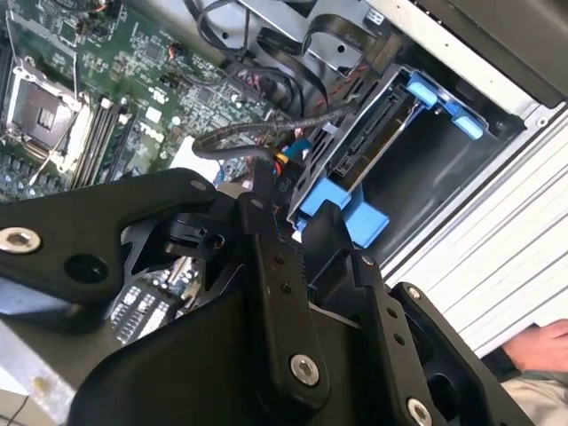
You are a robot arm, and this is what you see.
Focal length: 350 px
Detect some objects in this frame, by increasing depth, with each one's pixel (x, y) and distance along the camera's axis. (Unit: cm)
black cable: [203, 146], 19.2 cm
green motherboard: [106, 95], 33.9 cm
black ram slot: [105, 120], 34.4 cm
black ram slot: [117, 149], 36.0 cm

